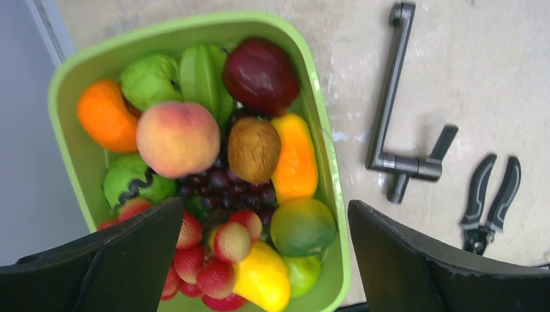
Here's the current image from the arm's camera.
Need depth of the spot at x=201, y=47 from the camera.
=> roughly 288 mm
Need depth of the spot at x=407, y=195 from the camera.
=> roughly 376 mm
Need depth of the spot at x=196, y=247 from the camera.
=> roughly 293 mm
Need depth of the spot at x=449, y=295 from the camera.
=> roughly 62 mm
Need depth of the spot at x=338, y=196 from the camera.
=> roughly 293 mm
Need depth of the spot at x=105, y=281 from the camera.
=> roughly 80 mm
